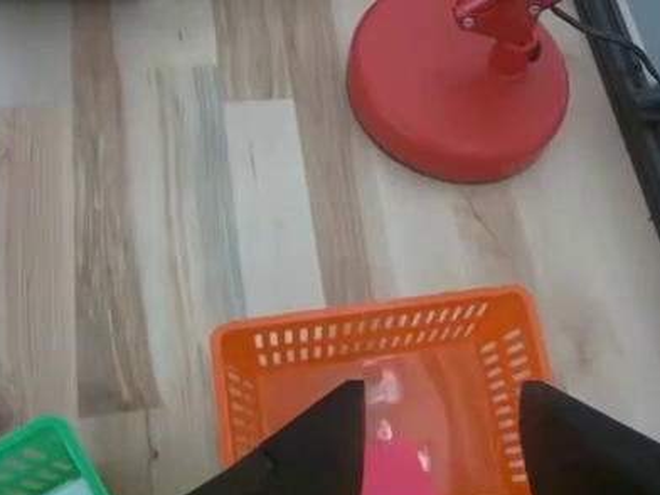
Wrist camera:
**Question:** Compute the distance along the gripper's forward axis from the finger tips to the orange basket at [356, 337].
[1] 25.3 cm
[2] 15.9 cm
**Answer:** [2]

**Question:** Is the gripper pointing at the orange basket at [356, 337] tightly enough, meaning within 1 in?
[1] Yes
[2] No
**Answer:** [2]

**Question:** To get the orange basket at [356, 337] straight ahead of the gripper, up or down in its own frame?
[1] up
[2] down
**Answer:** [2]

